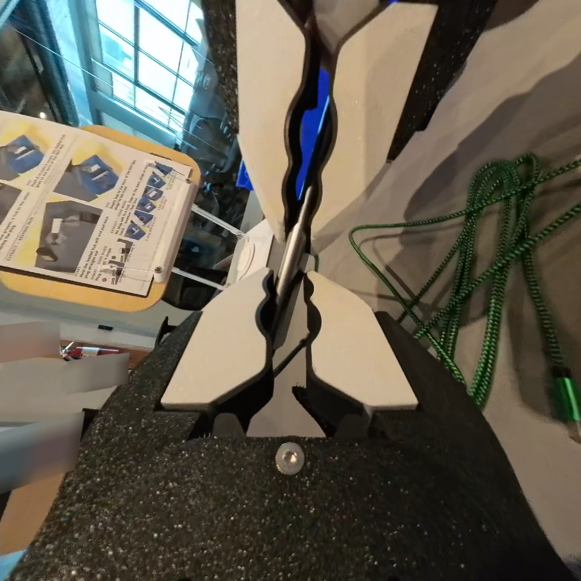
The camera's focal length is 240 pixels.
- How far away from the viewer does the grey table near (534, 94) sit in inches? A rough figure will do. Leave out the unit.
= 6
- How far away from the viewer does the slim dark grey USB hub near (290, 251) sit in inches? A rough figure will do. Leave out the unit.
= 5
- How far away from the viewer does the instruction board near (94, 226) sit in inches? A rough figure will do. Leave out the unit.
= 17
